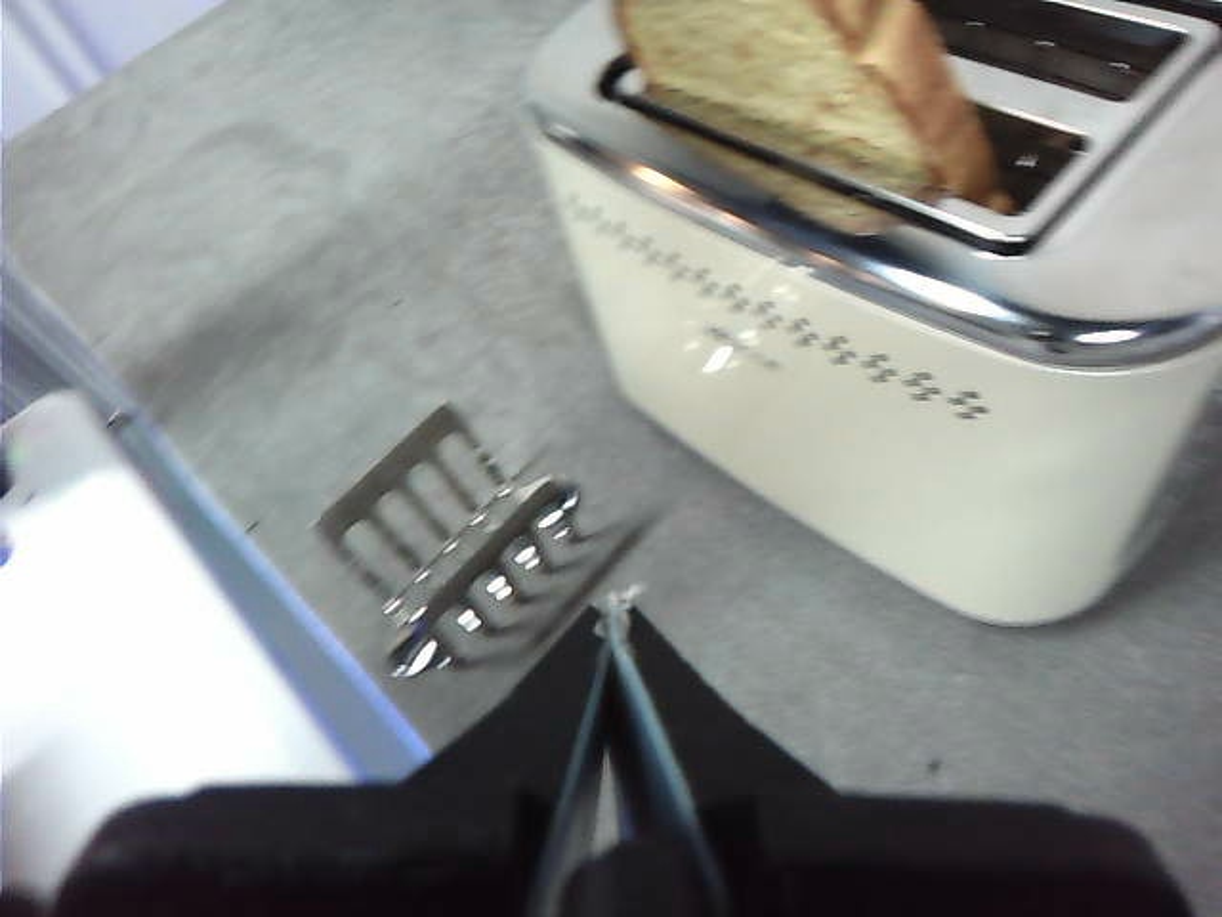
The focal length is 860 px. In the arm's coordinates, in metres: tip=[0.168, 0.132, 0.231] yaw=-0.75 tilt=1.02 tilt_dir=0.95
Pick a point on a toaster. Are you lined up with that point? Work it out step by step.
Toaster: pixel (969, 390)
Spot straight below the gripper: (742, 889)
Error right in the picture ≈ 0.078 m
Error up in the picture ≈ 0.089 m
Picture right, in the arm's axes = (cos(yaw), sin(yaw)) = (cos(-0.75), sin(-0.75)) = (0.732, -0.682)
Picture up, in the arm's axes = (-sin(yaw), cos(yaw)) = (0.682, 0.732)
Move = error right × picture right + error up × picture up = 0.078 × (0.732, -0.682) + 0.089 × (0.682, 0.732) = (0.118, 0.012) m
New position = tip + move = (0.168, 0.132) + (0.118, 0.012) = (0.286, 0.144) m
Length of the move = √(0.118² + 0.012²) = 0.119 m
Lined up (within 0.02 m)? 0.119 ≥ 0.02, so no
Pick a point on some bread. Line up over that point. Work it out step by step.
Bread: pixel (842, 85)
Spot straight below the gripper: (742, 889)
Error right in the picture ≈ 0.054 m
Error up in the picture ≈ 0.150 m
Picture right, in the arm's axes = (cos(yaw), sin(yaw)) = (cos(-0.75), sin(-0.75)) = (0.732, -0.682)
Picture up, in the arm's axes = (-sin(yaw), cos(yaw)) = (0.682, 0.732)
Move = error right × picture right + error up × picture up = 0.054 × (0.732, -0.682) + 0.150 × (0.682, 0.732) = (0.142, 0.073) m
New position = tip + move = (0.168, 0.132) + (0.142, 0.073) = (0.310, 0.205) m
Length of the move = √(0.142² + 0.073²) = 0.160 m
Lined up before moving (within 0.02 m)? 0.160 ≥ 0.02, so no
